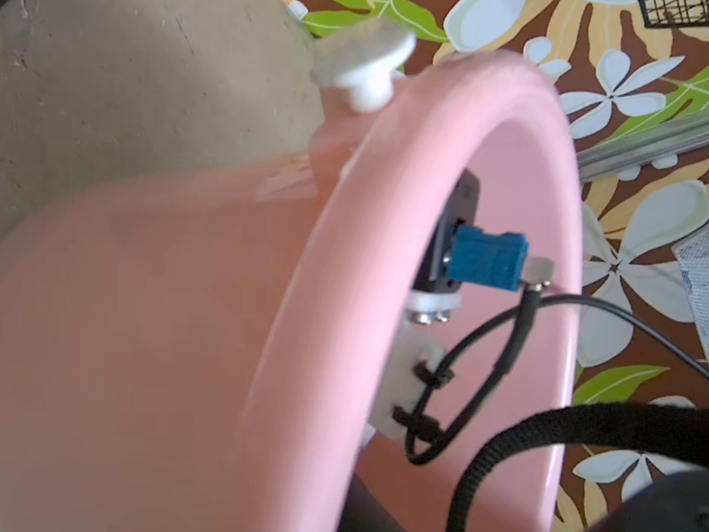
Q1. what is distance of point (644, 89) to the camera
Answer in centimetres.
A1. 78.0

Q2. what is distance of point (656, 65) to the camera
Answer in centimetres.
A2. 74.3

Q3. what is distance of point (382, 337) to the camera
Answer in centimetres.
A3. 6.7

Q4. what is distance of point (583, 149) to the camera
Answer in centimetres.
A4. 87.9

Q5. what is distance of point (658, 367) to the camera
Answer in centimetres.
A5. 74.6

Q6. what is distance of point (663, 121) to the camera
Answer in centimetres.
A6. 83.4

